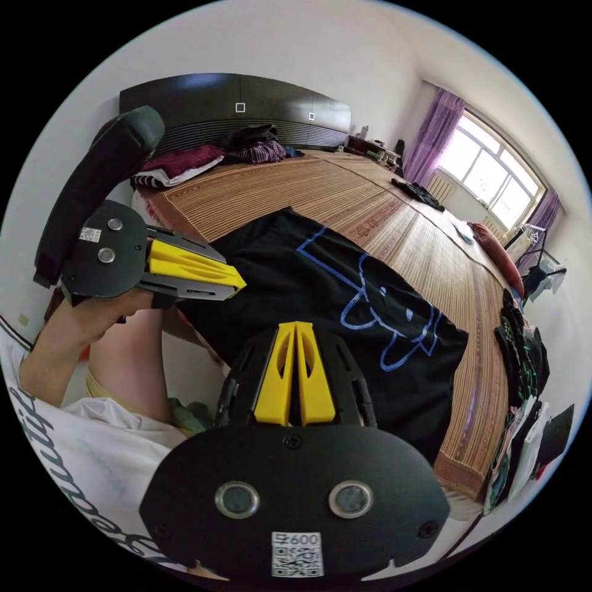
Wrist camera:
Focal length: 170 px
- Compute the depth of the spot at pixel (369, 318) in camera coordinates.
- 35.6 cm.
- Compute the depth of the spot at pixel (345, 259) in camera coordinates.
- 45.5 cm.
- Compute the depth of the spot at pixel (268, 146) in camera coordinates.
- 81.4 cm.
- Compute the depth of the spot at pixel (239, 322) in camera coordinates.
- 32.1 cm.
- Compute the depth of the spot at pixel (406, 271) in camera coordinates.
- 51.5 cm.
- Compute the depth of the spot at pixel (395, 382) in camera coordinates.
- 29.9 cm.
